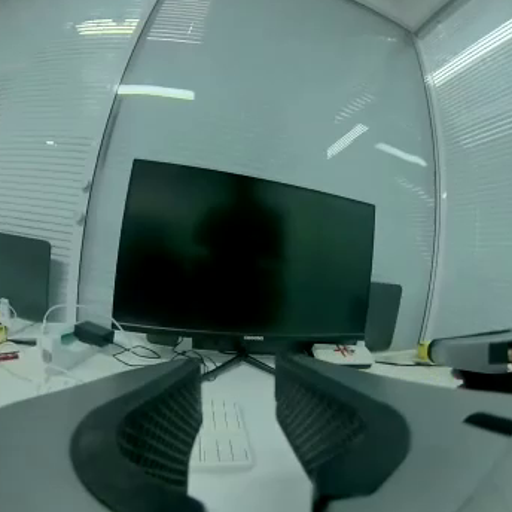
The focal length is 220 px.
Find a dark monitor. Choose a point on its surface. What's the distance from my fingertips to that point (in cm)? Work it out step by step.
Where the fingertips would meet: at (253, 353), depth ~ 11.0 cm
Dark monitor: at (249, 255), depth ~ 47.8 cm
Ahead = object depth - fingertip depth = 47.8 - 11.0 = 36.8 cm
Right of the fingertips ~ 1.6 cm
Down from the fingertips ~ -4.3 cm
Distance = sqrt(ahead**2 + right**2 + down**2) = sqrt(36.8**2 + 1.6**2 + (-4.3)**2) = 37.1 cm
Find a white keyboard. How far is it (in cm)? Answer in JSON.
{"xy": [221, 432], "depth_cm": 28.0}
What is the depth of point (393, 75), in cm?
74.0
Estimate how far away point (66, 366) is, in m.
0.36
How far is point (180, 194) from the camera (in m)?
0.45
